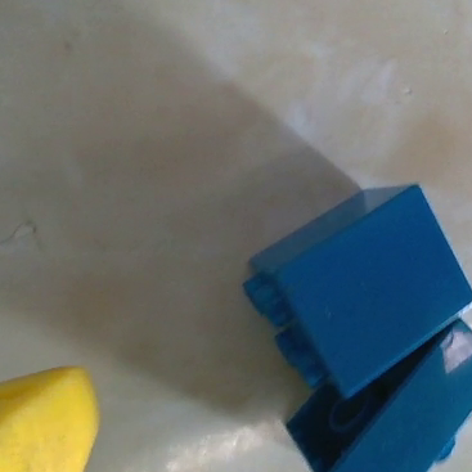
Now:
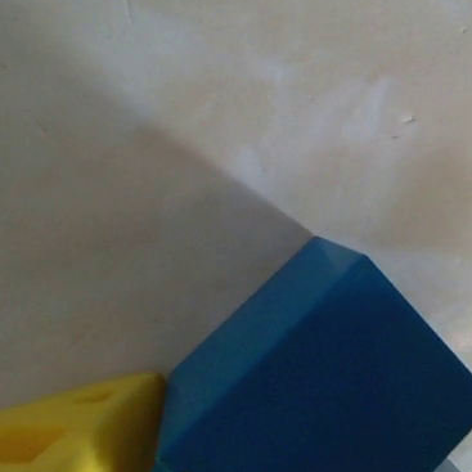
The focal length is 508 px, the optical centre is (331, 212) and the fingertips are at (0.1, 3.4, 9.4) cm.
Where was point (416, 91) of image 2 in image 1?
[412, 72]
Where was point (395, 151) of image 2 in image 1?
[398, 112]
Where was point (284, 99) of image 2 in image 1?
[323, 71]
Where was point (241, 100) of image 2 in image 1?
[294, 70]
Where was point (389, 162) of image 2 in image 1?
[393, 120]
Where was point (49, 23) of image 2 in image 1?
[167, 7]
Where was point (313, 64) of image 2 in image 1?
[343, 48]
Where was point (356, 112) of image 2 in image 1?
[372, 83]
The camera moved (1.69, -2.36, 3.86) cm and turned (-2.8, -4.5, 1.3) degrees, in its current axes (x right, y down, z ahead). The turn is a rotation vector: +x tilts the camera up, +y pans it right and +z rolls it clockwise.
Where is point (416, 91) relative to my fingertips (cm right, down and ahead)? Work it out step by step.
Match in image 1: (412, 72)
Lens distortion: small
Without the rotation = (412, 72) rotated by (2.8, 4.5, -1.3) degrees = (451, 40)
Shift in y = 40 - 91 = -51 px
Pixels from centre = 40 - 212 = -172 px
Depth = (focal length * move down - pixels from centre * move ahead) / shift = (508 * (-2.36) - (-172) * 3.86) / (-51) = (-1198.88 - (-663.92)) / (-51) = -534.96 / (-51) = 10.5 cm
Right of the camera = (x - centre x) * depth / focal length = (416 - 331) * 10.5 / 508 = 1.8 cm
Down from the camera = (y - centre y) * depth / focal length = (91 - 212) * 10.5 / 508 = -2.5 cm
From the fingertips = (right, down, depth) - fingertips = (1.8, -2.5, 10.5) - (0.1, 3.4, 9.4) = (1.7, -5.9, 1.1) cm
Between the fingers? no
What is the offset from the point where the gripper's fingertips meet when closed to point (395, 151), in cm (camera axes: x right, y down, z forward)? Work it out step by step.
Match in image 1: (398, 112)
Lens distortion: small
Without the rotation = (398, 112) rotated by (2.8, 4.5, -1.3) degrees = (437, 82)
Shift in y = 82 - 151 = -69 px
Pixels from centre = 82 - 212 = -130 px
Depth = (focal length * move down - pixels from centre * move ahead) / shift = (508 * (-2.36) - (-130) * 3.86) / (-69) = (-1198.88 - (-501.8)) / (-69) = -697.08 / (-69) = 10.1 cm
Right of the camera = (x - centre x) * depth / focal length = (395 - 331) * 10.1 / 508 = 1.3 cm
Down from the camera = (y - centre y) * depth / focal length = (151 - 212) * 10.1 / 508 = -1.2 cm
From the fingertips = (right, down, depth) - fingertips = (1.3, -1.2, 10.1) - (0.1, 3.4, 9.4) = (1.2, -4.6, 0.7) cm
Between the fingers? no
